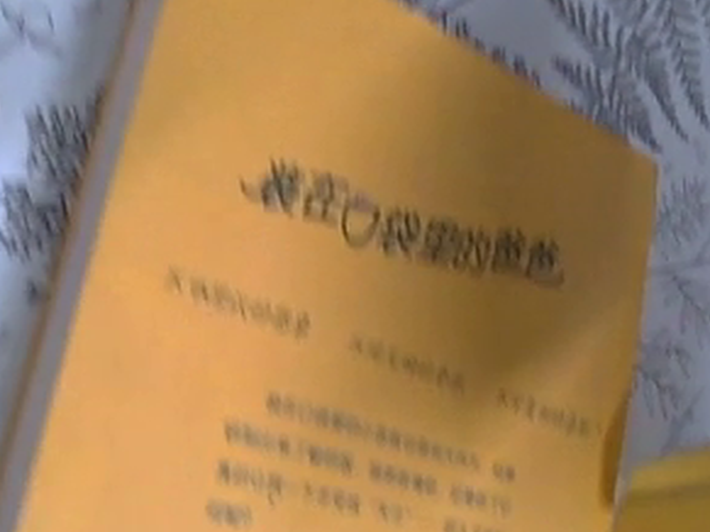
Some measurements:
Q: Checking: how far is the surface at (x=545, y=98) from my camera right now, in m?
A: 0.229m
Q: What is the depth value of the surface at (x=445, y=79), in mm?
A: 209mm
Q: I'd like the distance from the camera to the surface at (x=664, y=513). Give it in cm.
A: 16.3cm
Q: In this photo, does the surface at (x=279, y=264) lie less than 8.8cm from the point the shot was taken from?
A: no
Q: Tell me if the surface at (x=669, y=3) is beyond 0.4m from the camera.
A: no
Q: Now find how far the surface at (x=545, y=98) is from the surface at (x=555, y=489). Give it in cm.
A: 9.1cm
